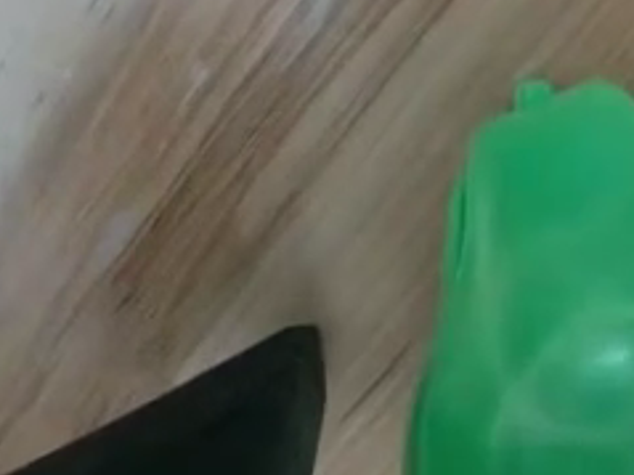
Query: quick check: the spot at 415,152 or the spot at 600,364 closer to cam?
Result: spot at 600,364
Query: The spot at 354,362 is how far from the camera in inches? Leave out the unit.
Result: 4.4
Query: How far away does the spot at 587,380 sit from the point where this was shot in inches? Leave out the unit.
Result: 2.9
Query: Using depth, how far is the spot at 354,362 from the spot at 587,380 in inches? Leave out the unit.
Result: 1.7
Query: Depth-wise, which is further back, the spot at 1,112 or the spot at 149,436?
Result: spot at 1,112
